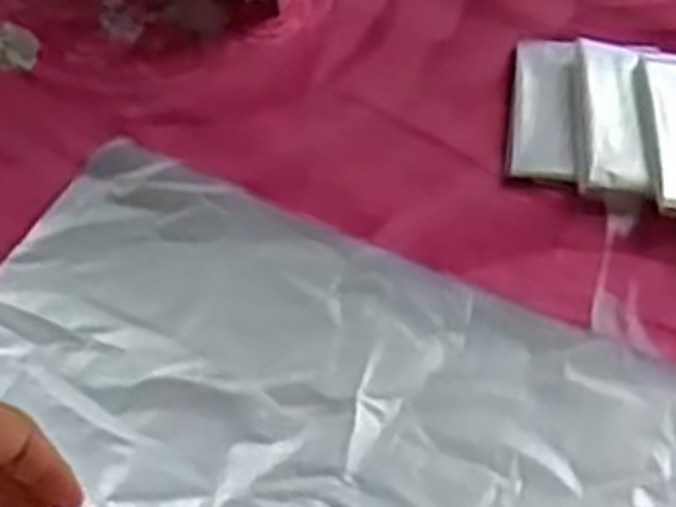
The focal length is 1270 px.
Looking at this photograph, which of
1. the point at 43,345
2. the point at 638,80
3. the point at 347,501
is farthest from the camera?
the point at 638,80

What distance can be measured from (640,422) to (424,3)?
25.1 cm

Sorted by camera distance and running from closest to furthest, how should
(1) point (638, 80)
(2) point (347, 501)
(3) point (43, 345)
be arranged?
(2) point (347, 501), (3) point (43, 345), (1) point (638, 80)

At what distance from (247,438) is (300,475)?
2.5 centimetres

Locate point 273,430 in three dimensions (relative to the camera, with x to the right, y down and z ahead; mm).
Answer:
(-23, 64, 463)

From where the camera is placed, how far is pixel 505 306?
48.6cm

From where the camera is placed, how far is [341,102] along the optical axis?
1.884 ft

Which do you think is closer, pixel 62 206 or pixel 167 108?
pixel 62 206

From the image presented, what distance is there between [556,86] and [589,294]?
10.8 centimetres

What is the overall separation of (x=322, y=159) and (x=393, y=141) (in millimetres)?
33

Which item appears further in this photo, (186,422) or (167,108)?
(167,108)

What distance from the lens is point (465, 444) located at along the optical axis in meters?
0.456

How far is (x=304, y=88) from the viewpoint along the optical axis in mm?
581

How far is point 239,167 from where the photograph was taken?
54.9 cm

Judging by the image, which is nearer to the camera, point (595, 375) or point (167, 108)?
point (595, 375)

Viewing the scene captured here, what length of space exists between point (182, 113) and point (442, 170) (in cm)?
12.4

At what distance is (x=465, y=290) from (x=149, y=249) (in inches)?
5.04

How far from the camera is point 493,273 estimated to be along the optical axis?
51.3cm

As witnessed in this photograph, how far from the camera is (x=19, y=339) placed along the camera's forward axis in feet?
1.614

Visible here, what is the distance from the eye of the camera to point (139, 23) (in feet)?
2.014

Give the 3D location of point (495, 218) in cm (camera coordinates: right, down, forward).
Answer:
(6.6, -1.4, 52.9)

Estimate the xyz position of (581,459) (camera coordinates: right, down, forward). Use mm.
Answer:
(85, 72, 449)

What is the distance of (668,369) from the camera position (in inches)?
18.39
